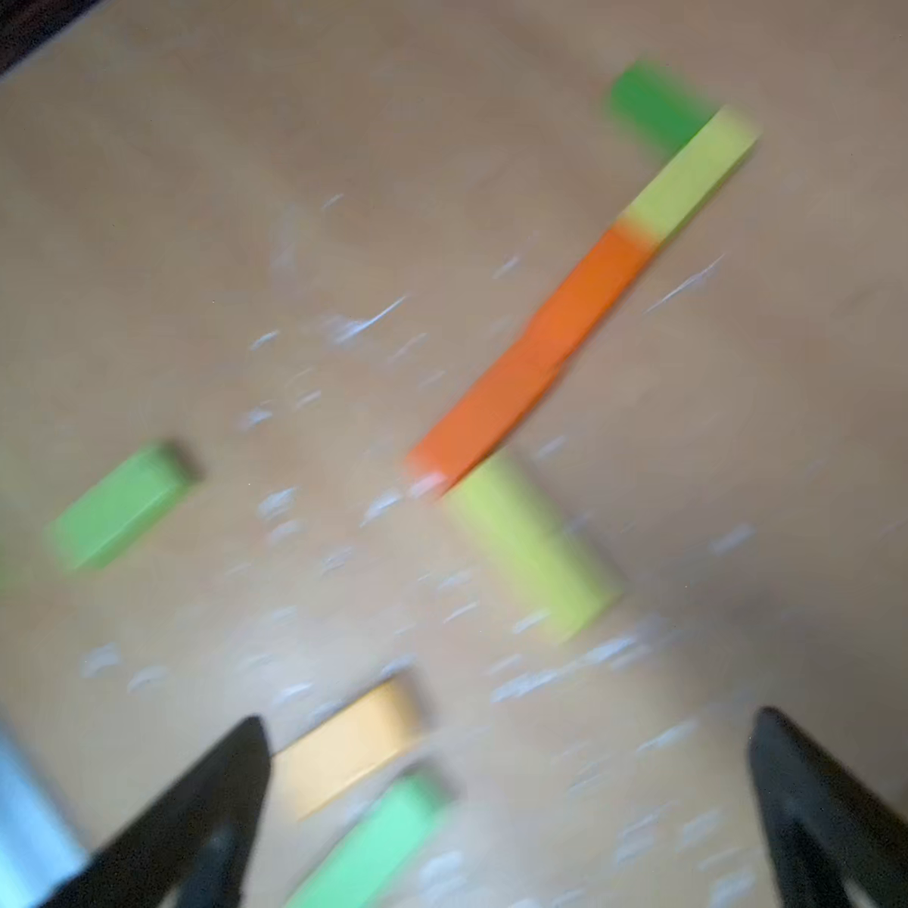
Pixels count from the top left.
- the green block at (649, 99) span (mm): 58
- the yellow-green block at (553, 569) grip opening (mm): 40
- which nearer the yellow block at (719, 146) or the yellow-green block at (553, 569): yellow-green block
- width of the green block at (649, 99) (mm): 39
- the yellow-green block at (553, 569) size along longest axis (mm): 93
